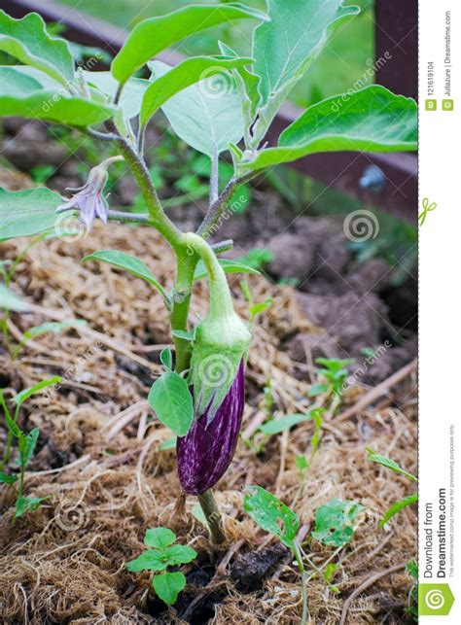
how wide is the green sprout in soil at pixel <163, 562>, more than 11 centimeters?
no
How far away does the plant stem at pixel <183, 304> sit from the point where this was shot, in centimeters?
77.8 centimeters
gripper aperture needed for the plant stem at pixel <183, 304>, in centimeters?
1.1 centimeters
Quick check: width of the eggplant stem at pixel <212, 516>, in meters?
0.011 meters
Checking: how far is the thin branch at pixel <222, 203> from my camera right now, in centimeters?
76.2 centimeters
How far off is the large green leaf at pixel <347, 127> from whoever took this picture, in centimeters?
72.6 centimeters
